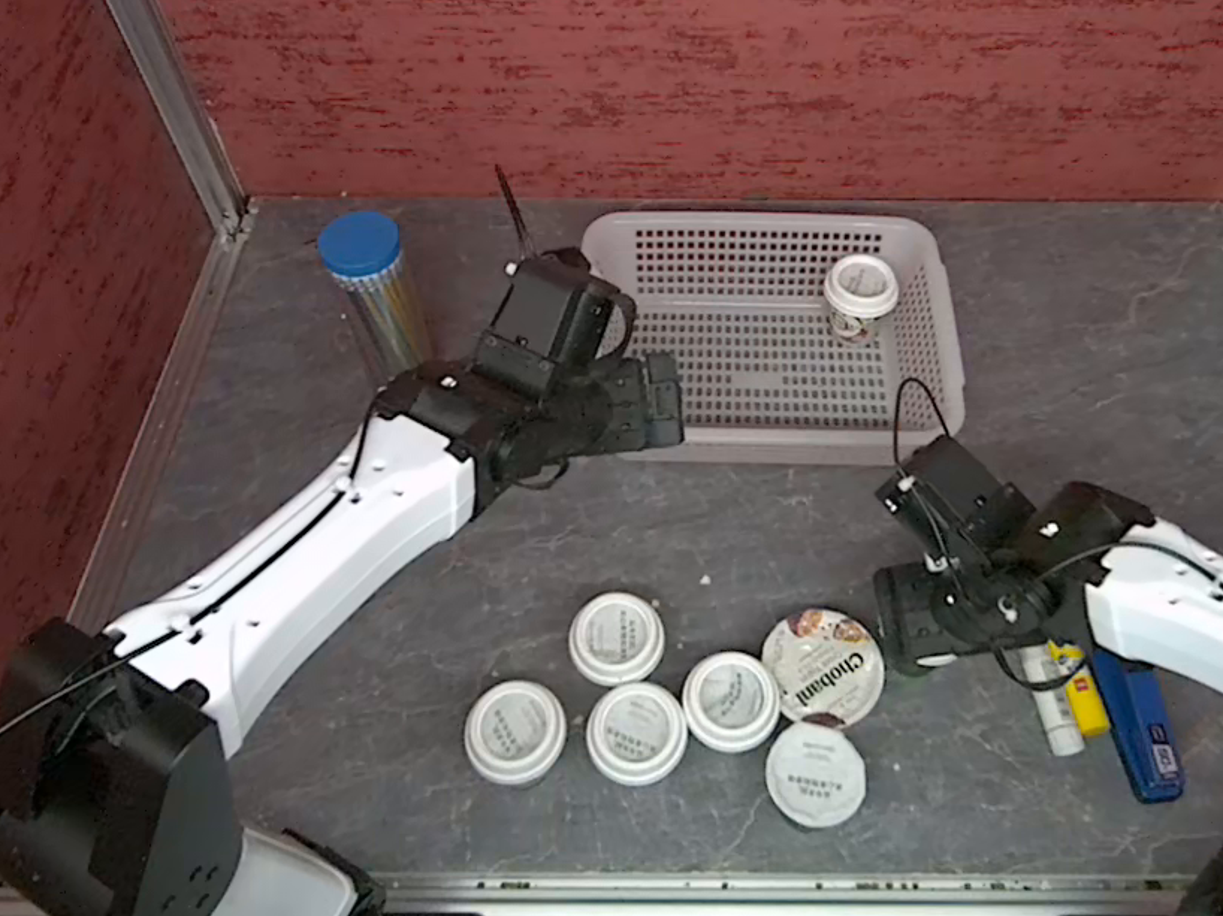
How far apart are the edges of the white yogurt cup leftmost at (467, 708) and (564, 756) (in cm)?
8.1
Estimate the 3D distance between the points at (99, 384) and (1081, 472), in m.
0.928
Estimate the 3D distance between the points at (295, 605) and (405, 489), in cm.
8.0
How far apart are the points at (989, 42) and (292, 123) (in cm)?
74.8
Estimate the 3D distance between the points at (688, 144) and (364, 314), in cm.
42.5
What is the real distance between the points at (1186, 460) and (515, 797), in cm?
67.9
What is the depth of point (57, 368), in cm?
95.1
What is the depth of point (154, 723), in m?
0.418
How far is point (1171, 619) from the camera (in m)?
0.541
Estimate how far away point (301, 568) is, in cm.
49.1
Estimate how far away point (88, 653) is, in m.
0.437
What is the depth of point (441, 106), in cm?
117.1
